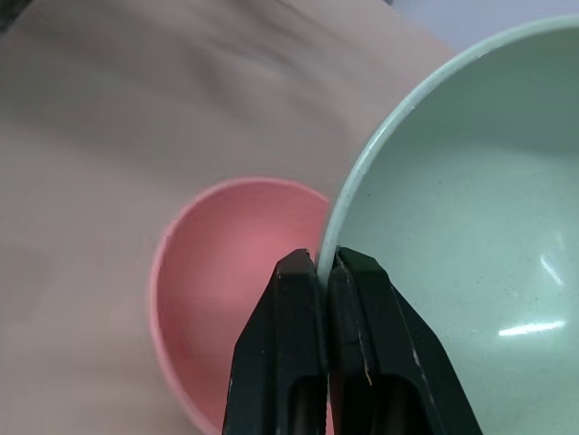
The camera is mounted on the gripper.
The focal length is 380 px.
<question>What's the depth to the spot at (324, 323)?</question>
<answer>Approximately 71 mm.</answer>
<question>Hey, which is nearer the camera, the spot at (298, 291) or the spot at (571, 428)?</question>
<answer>The spot at (298, 291) is closer to the camera.</answer>
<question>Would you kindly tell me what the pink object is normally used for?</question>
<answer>It is normally used for holding food.</answer>
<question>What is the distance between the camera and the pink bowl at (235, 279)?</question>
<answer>207 mm or so.</answer>
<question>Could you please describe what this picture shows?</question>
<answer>A black gripper is holding the rim of a pale green bowl, with a pink bowl behind it on a blurry beige surface.</answer>
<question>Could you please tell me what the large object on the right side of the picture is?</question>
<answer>A pale green bowl.</answer>
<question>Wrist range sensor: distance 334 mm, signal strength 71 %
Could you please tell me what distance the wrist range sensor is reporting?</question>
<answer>The wrist range sensor is reporting a distance of 334 mm.</answer>
